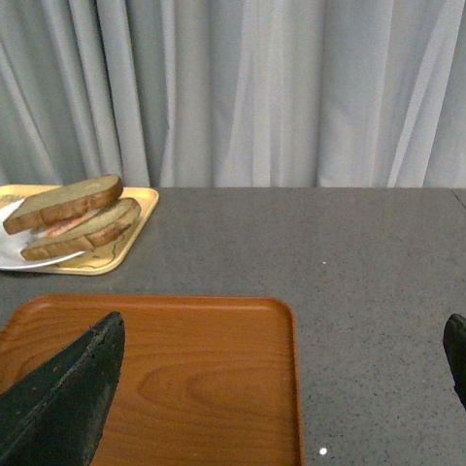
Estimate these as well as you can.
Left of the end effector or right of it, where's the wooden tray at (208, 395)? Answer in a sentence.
Compared with the jaws, the wooden tray at (208, 395) is off to the left.
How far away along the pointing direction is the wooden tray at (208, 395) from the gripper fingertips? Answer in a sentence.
The along-axis distance from the fingertips to the wooden tray at (208, 395) works out to 15.3 centimetres.
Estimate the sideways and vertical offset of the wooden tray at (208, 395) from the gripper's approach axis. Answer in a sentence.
The sideways and vertical offset from the gripper's axis to the wooden tray at (208, 395) is 4.8 centimetres left and 22.7 centimetres down.
